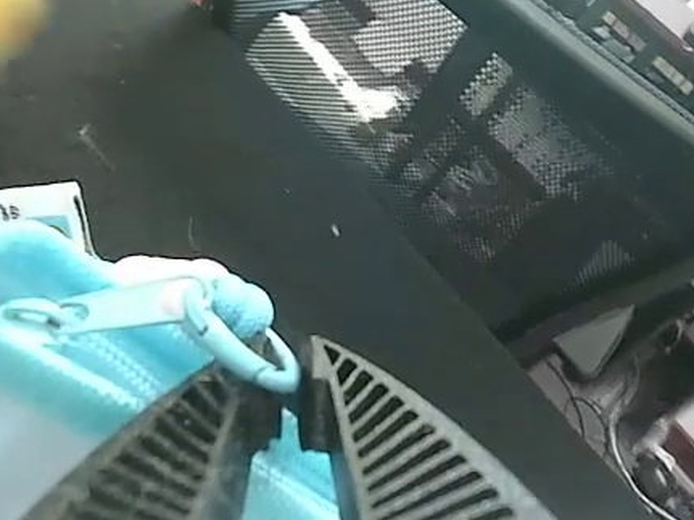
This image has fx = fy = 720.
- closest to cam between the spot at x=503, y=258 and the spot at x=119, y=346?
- The spot at x=119, y=346.
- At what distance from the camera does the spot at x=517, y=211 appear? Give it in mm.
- 512 mm.
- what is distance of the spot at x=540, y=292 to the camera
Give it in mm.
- 542 mm.
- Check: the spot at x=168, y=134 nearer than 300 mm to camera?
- No.
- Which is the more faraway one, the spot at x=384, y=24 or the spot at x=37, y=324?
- The spot at x=384, y=24.
